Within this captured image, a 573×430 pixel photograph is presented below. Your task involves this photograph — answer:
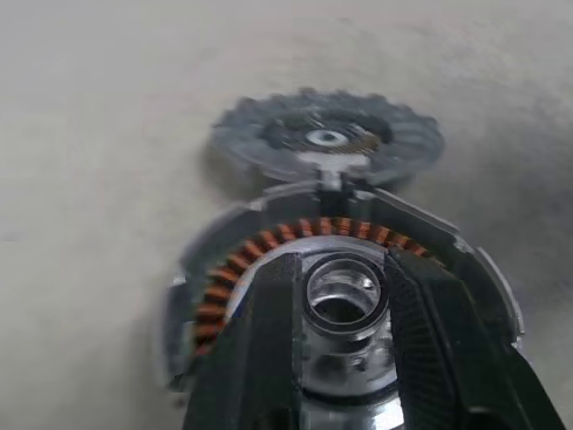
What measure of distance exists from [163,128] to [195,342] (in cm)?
12.7

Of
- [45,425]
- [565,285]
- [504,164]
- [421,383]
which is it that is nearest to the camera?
[421,383]

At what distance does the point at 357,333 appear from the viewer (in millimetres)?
99

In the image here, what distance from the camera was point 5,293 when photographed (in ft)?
0.486

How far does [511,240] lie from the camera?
165 millimetres

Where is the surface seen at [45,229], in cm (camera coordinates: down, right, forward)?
(0.5, -8.7, 16.8)

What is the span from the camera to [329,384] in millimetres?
98

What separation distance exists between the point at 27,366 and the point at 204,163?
0.328 ft

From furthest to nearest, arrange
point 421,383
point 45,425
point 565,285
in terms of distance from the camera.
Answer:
1. point 565,285
2. point 45,425
3. point 421,383

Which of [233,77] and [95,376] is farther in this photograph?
[233,77]

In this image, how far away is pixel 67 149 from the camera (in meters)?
0.199

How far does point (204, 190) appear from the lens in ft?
0.606

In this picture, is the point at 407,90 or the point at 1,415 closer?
the point at 1,415

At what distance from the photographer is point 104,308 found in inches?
5.72

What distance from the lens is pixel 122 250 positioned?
163 mm

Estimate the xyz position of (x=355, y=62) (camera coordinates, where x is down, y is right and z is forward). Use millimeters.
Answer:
(-83, 38, 253)

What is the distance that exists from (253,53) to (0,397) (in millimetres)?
202

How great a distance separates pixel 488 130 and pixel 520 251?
74 millimetres

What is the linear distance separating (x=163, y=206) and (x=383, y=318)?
0.106 meters

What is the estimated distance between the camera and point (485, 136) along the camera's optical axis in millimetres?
209

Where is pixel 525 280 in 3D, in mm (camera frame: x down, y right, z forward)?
(22, 80, 153)

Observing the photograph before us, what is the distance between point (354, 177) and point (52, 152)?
131 mm

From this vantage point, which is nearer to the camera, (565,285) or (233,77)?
(565,285)
